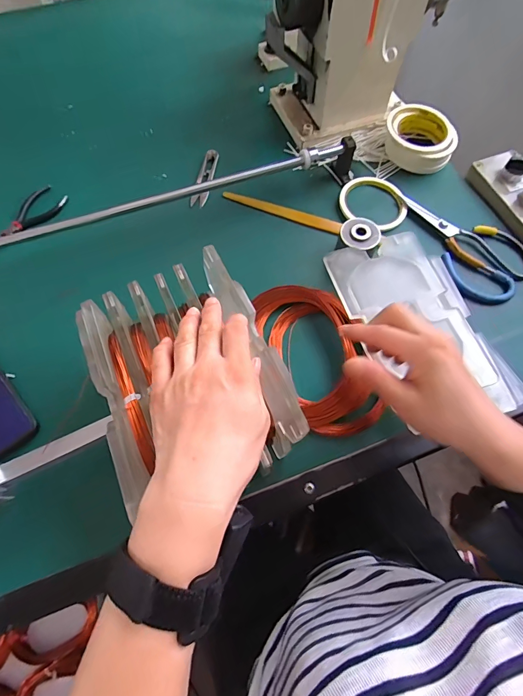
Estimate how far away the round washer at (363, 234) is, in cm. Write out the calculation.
Edge pixels: (339, 235), (381, 235)
True size ≈ 5.1 cm
Size in pixels = 381 - 339 = 42 px
Focal length ≈ 360 px
Depth = focal length · true size / size in pixels = 360 · 5.1 / 42 = 43.7 cm
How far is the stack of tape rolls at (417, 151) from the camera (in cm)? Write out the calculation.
Edge pixels: (385, 139), (458, 139)
True size ≈ 10.7 cm
Size in pixels = 458 - 385 = 73 px
Depth = focal length · true size / size in pixels = 360 · 10.7 / 73 = 52.8 cm
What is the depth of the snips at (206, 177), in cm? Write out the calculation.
Edge pixels: (210, 149), (193, 206)
True size ≈ 8.6 cm
Size in pixels = √((210 - 193)² + (206 - 149)²) = 59 px
Depth = focal length · true size / size in pixels = 360 · 8.6 / 59 = 52.5 cm
